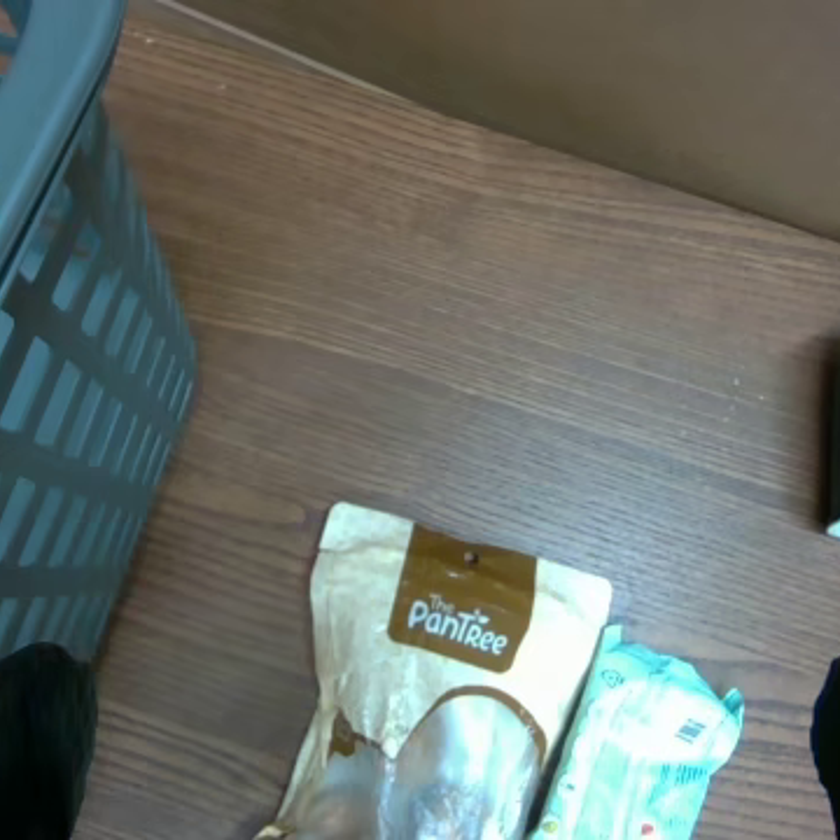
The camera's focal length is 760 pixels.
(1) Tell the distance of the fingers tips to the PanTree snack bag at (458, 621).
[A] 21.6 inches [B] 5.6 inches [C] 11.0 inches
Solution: [C] 11.0 inches
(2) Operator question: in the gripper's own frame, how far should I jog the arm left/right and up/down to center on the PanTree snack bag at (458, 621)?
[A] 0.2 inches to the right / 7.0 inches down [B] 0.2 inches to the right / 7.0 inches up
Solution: [A] 0.2 inches to the right / 7.0 inches down
